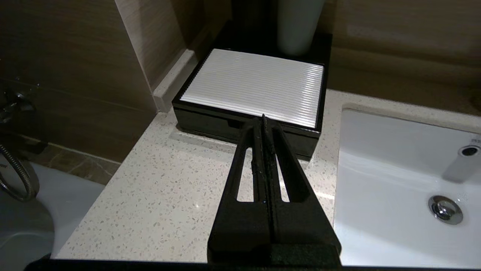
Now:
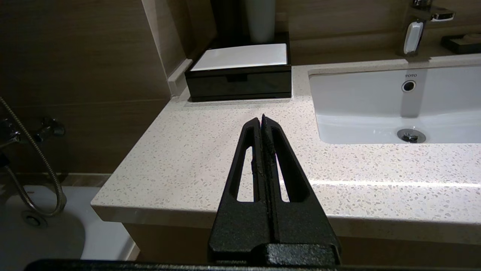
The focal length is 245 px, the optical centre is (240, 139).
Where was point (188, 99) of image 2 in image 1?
[177, 125]
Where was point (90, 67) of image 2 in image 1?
[50, 54]
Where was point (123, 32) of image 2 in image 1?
[87, 26]
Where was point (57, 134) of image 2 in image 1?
[25, 110]
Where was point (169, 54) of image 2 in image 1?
[157, 56]
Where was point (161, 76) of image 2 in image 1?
[143, 88]
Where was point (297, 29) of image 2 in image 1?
[345, 33]
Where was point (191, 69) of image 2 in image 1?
[182, 95]
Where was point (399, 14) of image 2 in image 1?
out of view
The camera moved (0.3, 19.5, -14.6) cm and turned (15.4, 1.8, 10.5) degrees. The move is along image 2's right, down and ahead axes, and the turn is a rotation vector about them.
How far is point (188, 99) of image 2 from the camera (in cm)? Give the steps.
Match in image 1: (177, 125)
Lens distortion: small
Without the rotation = (177, 125) rotated by (-15.4, -1.8, -10.5) degrees = (171, 205)
Disparity in y = 205 - 99 = 106 px
Pixels from centre = 205 - 139 = 66 px
Depth = (focal length × move down - pixels from centre × move ahead) / disparity = (245 × 19.5 - 66 × (-14.6)) / 106 = (4777.5 - (-963.6)) / 106 = 5741.1 / 106 = 54.2 cm
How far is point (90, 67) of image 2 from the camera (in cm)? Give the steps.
Match in image 1: (50, 54)
Lens distortion: small
Without the rotation = (50, 54) rotated by (-15.4, -1.8, -10.5) degrees = (38, 157)
Disparity in y = 157 - 67 = 90 px
Pixels from centre = 157 - 139 = 18 px
Depth = (focal length × move down - pixels from centre × move ahead) / disparity = (245 × 19.5 - 18 × (-14.6)) / 90 = (4777.5 - (-262.8)) / 90 = 5040.3 / 90 = 56.0 cm
